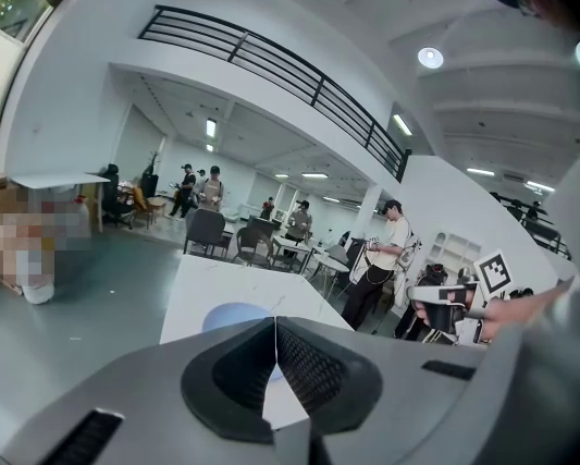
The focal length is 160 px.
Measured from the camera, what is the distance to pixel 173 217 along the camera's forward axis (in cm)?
405.0

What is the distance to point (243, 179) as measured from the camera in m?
5.361

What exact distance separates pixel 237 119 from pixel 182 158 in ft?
8.882

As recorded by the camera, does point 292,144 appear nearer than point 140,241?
No

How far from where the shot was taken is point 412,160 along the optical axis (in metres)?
3.753

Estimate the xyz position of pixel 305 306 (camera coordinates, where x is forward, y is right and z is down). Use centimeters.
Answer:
(69.8, 7.2, 33.0)

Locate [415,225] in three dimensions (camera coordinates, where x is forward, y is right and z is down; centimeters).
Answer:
(336.1, 288.1, -15.8)

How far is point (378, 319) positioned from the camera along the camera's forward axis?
2.430 meters

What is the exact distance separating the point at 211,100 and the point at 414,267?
525.7cm

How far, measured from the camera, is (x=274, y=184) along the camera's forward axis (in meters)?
5.634

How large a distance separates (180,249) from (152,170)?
3.110 metres

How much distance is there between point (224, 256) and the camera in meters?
2.800

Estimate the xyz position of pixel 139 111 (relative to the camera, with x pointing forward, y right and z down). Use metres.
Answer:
(2.284, -3.241, -2.755)

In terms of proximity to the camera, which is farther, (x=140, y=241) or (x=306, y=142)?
(x=306, y=142)

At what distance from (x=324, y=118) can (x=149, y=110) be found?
3995 mm

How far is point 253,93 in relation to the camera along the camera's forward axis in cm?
185.9

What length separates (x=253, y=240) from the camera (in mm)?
2177

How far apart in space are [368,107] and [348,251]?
327.9 centimetres

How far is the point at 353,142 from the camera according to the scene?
2.872m

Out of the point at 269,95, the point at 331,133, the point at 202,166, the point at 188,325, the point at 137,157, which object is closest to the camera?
the point at 188,325

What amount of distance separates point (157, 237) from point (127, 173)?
2.348 metres

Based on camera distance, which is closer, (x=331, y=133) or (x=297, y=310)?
(x=297, y=310)

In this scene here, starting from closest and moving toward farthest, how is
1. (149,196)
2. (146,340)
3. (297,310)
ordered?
(297,310) < (146,340) < (149,196)
